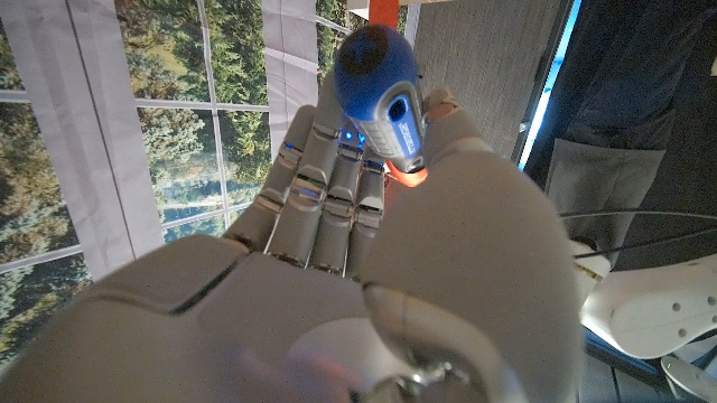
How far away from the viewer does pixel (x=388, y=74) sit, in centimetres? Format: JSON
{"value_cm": 8.3}

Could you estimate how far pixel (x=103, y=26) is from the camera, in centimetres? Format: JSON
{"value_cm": 33.7}

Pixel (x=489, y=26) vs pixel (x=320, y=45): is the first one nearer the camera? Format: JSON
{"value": false}

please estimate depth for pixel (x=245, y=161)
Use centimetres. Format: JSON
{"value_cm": 54.8}

